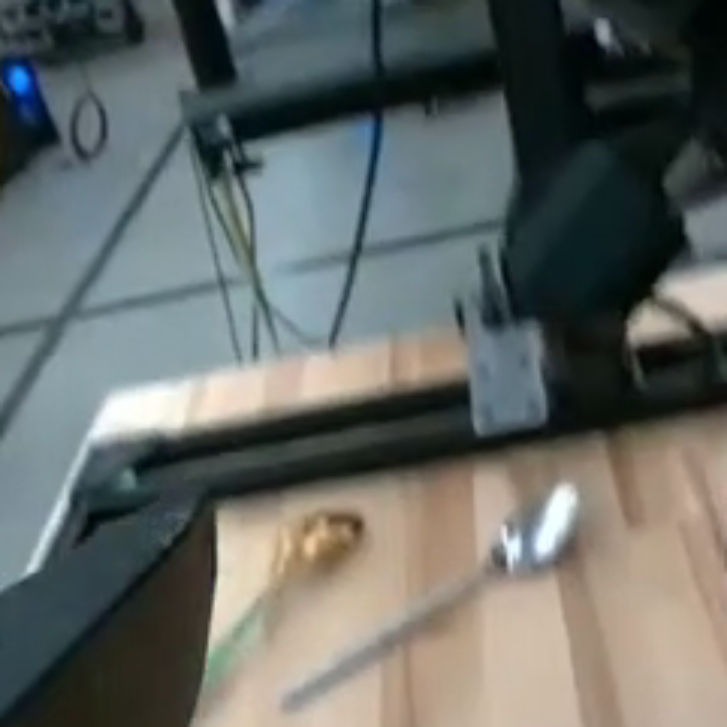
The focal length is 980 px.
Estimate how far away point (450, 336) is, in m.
0.787
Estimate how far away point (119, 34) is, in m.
6.246
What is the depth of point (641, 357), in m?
0.685
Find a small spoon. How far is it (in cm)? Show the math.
Pixel: (535, 538)
Endpoints: (286, 711), (581, 508)
Size in the image = sqrt((581 - 286)^2 + (711 - 508)^2) = 358 px
Actual size: about 20.2 cm
Depth = focal length * actual size / size in the image = 980 * 20.2 / 358 = 55.3 cm
